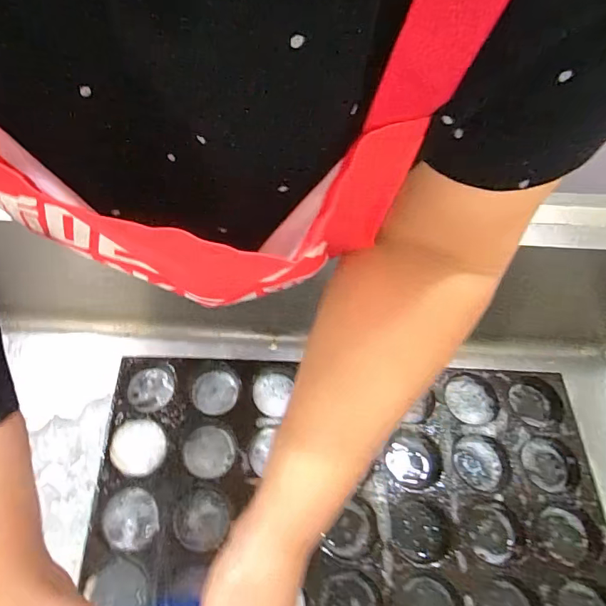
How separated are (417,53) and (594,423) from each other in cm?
72.4

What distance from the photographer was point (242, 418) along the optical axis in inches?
23.14

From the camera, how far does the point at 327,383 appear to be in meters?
0.29

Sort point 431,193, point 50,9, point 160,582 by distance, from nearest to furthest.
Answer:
point 50,9
point 431,193
point 160,582

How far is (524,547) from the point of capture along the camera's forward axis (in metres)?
0.56

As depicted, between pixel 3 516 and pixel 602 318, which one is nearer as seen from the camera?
pixel 3 516

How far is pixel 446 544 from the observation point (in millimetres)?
553

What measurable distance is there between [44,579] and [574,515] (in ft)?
1.91

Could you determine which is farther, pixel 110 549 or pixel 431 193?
pixel 110 549

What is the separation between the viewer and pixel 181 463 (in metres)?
0.55

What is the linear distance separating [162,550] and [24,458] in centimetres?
27.6

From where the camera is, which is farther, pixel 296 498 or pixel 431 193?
pixel 296 498

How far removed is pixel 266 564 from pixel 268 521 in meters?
0.02

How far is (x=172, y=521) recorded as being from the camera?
517 mm

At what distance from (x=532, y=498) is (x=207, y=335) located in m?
0.47

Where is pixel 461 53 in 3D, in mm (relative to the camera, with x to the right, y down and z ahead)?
(48, -79, 152)

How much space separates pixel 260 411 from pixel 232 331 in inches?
5.97

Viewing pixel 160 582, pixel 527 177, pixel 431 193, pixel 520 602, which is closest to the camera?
pixel 527 177

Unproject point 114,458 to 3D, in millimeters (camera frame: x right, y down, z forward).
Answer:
(-231, 187, 531)

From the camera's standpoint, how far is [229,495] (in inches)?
21.57

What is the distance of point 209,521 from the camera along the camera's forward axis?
0.53m

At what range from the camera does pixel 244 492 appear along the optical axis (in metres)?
0.55

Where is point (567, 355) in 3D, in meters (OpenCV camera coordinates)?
(0.402, 0.083, 0.771)
